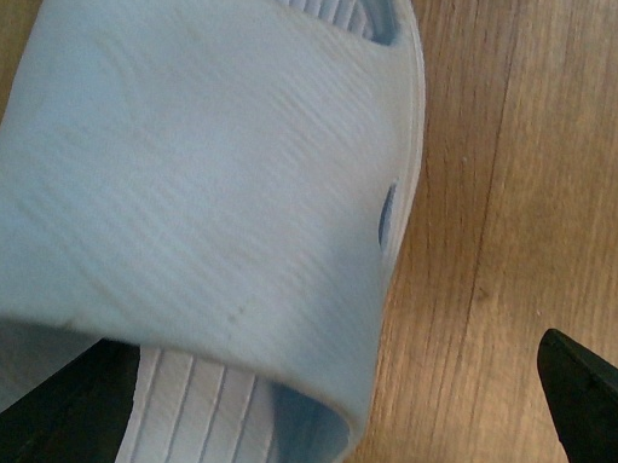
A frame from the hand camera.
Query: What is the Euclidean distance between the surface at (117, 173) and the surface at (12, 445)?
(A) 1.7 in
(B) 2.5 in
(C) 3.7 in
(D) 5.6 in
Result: (A)
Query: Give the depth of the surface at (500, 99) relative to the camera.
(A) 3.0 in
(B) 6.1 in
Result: (B)
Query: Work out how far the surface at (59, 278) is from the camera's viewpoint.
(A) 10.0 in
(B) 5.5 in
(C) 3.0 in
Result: (C)
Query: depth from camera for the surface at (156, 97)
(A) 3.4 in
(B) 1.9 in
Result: (A)
